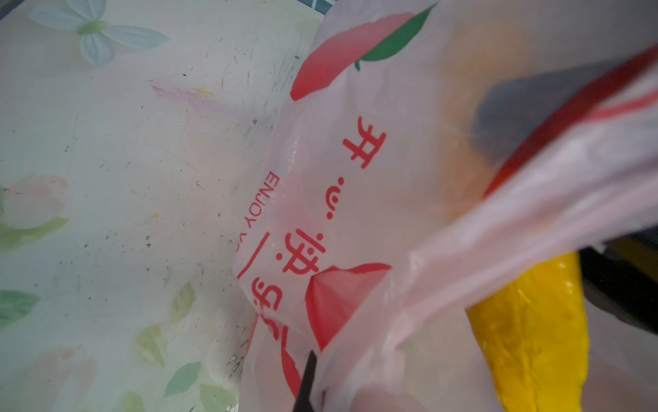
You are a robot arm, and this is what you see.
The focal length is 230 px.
<question>Is the gap between the camera and the surface at column 110, row 233 smaller than 400 mm? (Y/N)</question>
<answer>Y.</answer>
<question>Is the surface at column 149, row 221 less than 300 mm from the camera? (Y/N)</question>
<answer>Y.</answer>
<question>Which has the lower depth value, the surface at column 143, row 99 or the surface at column 53, row 366? Reply in plain English.</question>
<answer>Out of the surface at column 143, row 99 and the surface at column 53, row 366, closest to the camera is the surface at column 53, row 366.</answer>
